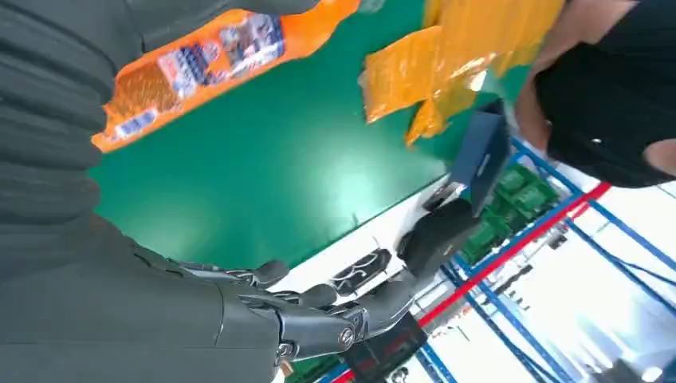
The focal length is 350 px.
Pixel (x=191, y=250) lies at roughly fifty-three centimetres from the camera.
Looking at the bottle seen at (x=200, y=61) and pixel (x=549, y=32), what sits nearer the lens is the bottle seen at (x=200, y=61).
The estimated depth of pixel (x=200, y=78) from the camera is twenty-eight centimetres.
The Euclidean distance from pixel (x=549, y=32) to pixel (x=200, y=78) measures sixty-three centimetres.
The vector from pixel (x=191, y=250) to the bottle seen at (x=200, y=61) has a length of thirty-five centimetres.
